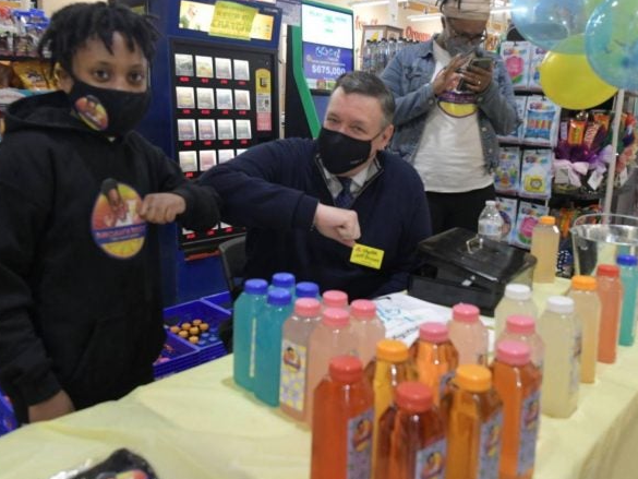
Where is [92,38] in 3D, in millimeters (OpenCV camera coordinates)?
(-579, -513, 1507)

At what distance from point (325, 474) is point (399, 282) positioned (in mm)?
1266

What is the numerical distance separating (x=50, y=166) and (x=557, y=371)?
1272 mm

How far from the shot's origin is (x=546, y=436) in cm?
119

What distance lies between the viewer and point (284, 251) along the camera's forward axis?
6.86ft

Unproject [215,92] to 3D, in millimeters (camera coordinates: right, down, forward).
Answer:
(-658, -935, 3758)

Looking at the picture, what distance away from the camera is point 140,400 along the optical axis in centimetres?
126

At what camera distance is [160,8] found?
341 cm

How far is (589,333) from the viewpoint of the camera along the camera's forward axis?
1.39 m

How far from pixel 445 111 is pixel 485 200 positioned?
53 cm

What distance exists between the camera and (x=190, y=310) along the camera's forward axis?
350 centimetres

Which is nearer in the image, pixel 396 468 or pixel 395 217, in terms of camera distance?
pixel 396 468

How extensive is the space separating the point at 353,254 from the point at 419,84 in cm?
178

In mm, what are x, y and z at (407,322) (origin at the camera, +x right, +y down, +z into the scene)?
(240, 224, 1626)

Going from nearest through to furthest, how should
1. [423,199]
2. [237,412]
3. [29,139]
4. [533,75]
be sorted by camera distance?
[237,412] < [29,139] < [423,199] < [533,75]

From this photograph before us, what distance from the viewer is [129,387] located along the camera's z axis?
1773mm

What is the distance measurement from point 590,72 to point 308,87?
74.2 inches

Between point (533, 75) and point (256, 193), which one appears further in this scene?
point (533, 75)

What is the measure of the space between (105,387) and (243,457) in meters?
0.76

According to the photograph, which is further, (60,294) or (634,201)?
(634,201)

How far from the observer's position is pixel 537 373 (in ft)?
3.25

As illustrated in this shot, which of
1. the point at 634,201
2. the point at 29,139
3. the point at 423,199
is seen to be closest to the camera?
the point at 29,139

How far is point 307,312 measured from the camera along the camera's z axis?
113 centimetres
